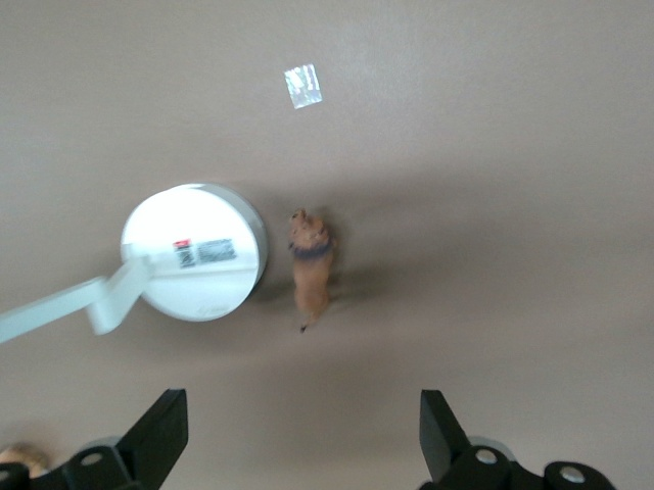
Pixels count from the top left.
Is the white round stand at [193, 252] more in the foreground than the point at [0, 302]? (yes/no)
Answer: Yes
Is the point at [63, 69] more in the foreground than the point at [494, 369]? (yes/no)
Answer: Yes
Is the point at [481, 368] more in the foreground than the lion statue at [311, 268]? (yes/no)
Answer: No
